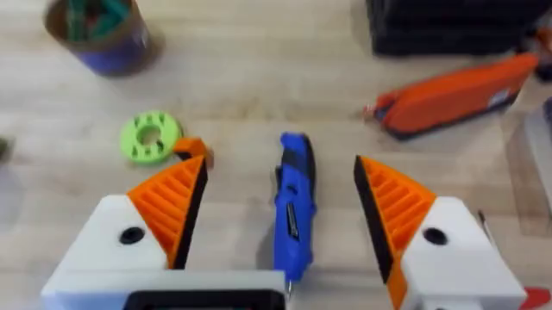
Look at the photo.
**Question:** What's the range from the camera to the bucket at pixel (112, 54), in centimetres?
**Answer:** 48.1 cm

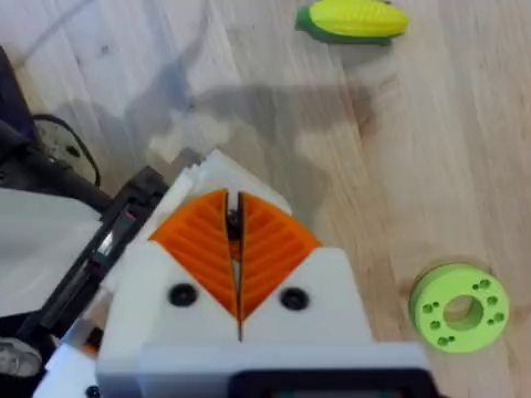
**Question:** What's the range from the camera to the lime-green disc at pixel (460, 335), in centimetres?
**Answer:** 39.0 cm

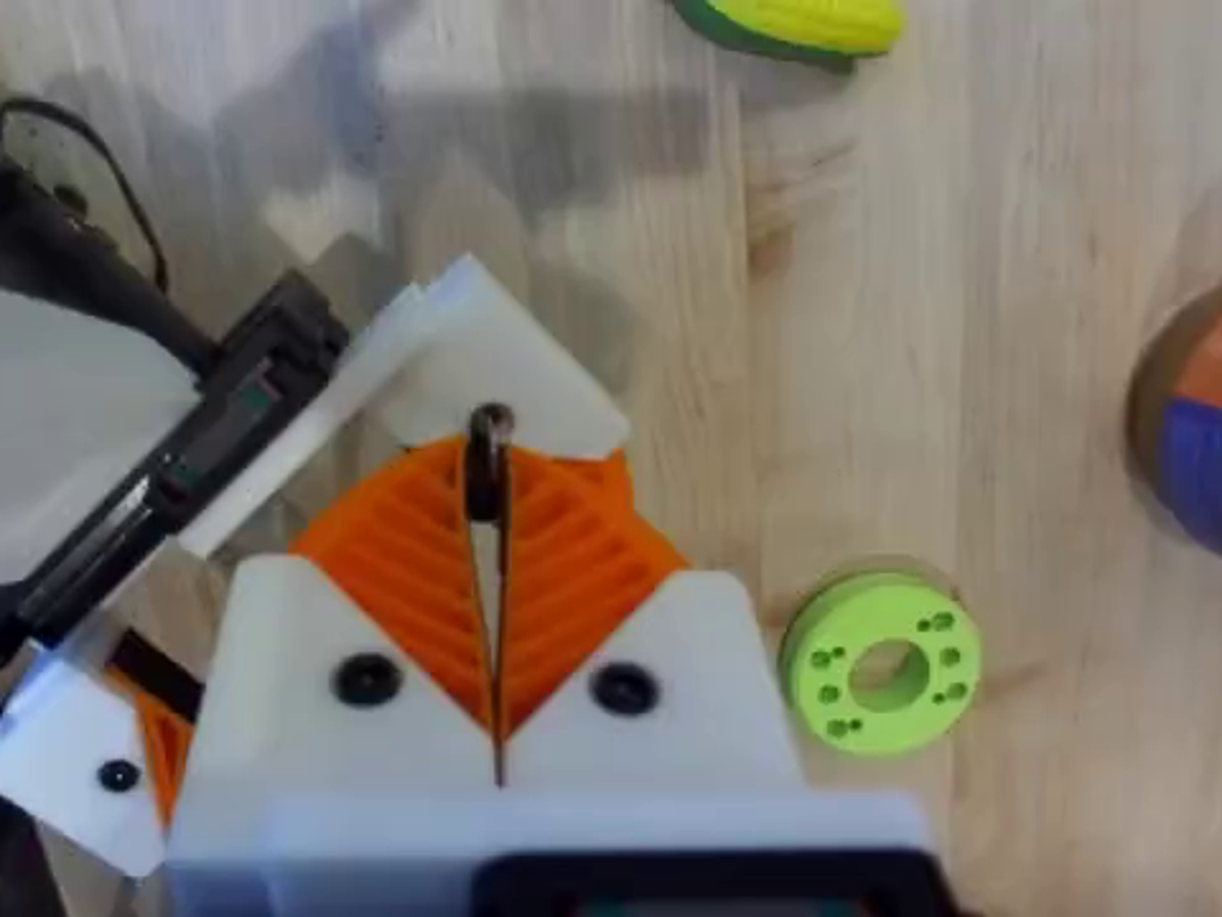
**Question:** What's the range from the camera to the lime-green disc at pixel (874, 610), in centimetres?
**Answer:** 41.3 cm

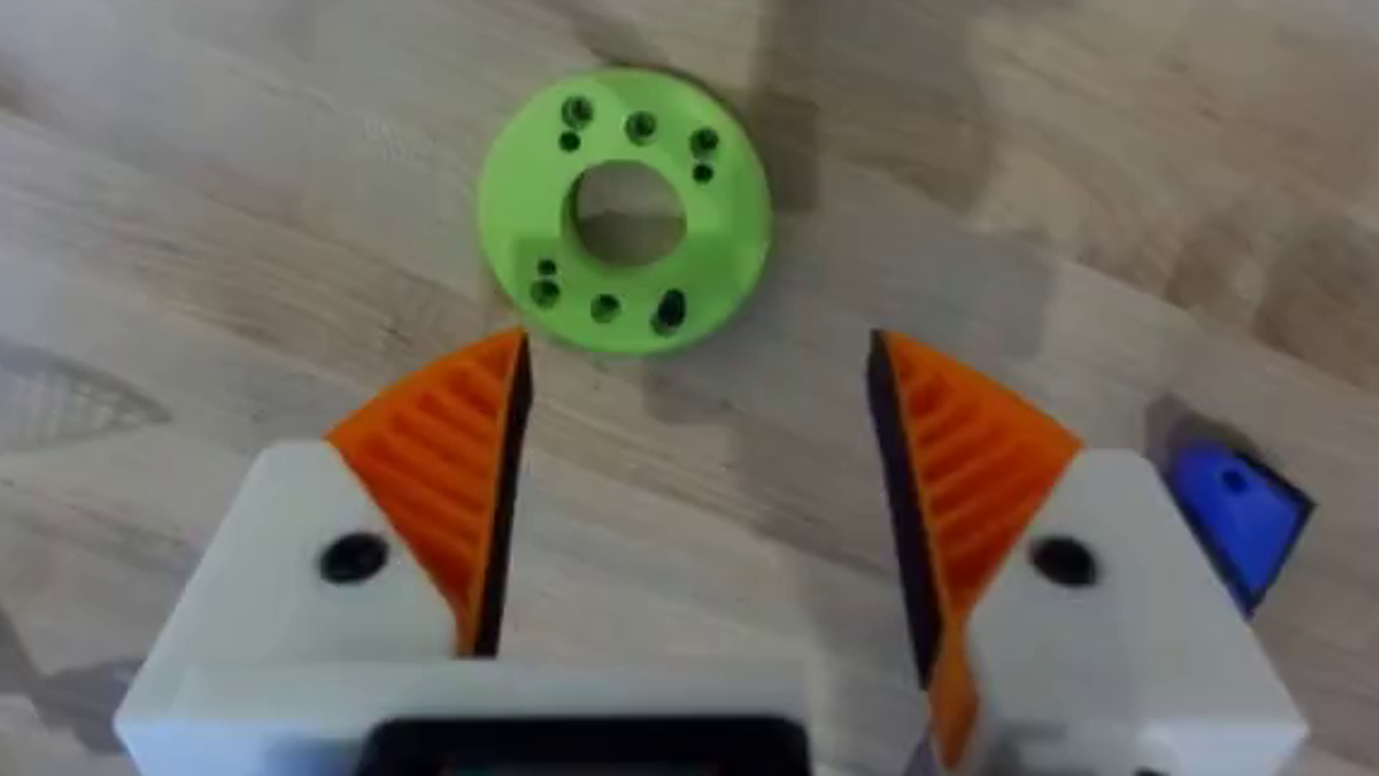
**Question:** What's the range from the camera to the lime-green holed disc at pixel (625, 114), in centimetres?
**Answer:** 25.3 cm

